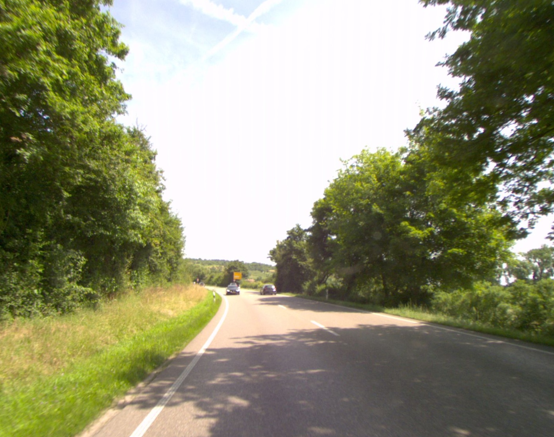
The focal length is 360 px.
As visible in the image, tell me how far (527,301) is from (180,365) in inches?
1702

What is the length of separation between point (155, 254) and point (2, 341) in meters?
18.4

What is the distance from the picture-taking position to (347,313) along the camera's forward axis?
18.3 m

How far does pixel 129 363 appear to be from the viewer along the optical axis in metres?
6.52

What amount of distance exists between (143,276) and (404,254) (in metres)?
16.3

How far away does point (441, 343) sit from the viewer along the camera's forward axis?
9.14 m

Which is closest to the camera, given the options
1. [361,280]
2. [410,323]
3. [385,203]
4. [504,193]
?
[504,193]

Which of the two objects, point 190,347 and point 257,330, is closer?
point 190,347

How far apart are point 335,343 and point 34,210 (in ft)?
32.5

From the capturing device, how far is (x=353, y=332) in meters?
11.2

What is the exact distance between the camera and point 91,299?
13590 mm

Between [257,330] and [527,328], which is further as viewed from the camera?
[527,328]

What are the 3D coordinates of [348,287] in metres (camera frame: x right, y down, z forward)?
(6.61, 6.64, 33.68)

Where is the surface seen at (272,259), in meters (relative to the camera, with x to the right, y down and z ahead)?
(-1.02, 7.28, 62.16)

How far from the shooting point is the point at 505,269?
706 inches

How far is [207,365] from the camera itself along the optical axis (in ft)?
23.0

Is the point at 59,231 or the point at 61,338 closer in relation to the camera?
the point at 61,338

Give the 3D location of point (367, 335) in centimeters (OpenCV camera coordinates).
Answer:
(274, 359, 1068)

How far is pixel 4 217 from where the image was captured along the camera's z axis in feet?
30.0

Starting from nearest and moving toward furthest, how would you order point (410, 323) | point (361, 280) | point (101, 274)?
point (410, 323), point (101, 274), point (361, 280)

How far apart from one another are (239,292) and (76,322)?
3809cm

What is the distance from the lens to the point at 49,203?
474 inches

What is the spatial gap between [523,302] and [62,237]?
4303cm
